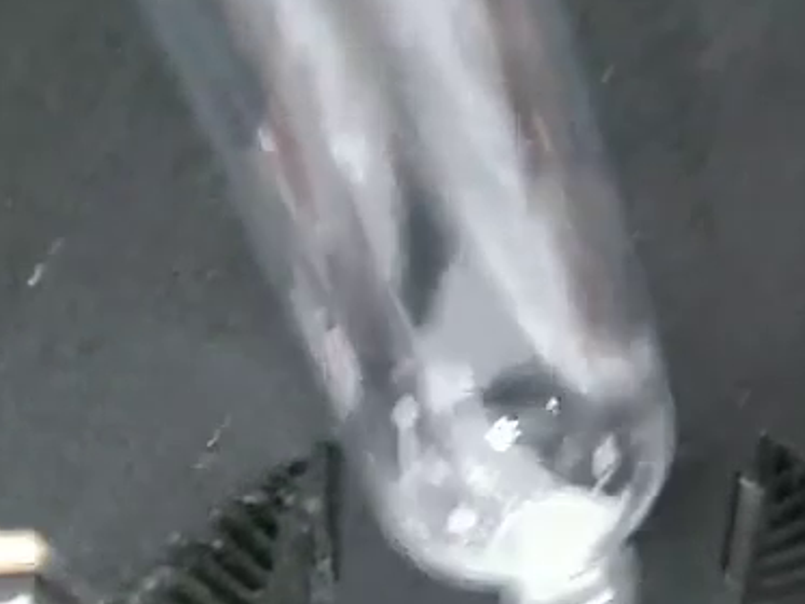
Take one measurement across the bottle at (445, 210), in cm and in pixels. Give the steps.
Real size ≈ 5.0 cm
Opposite edges: (276, 290), (598, 139)
Size in pixels = √((598 − 276)² + (290 − 139)²) = 356 px
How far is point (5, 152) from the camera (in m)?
0.136
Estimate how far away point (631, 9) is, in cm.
11.9
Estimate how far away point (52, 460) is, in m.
0.162
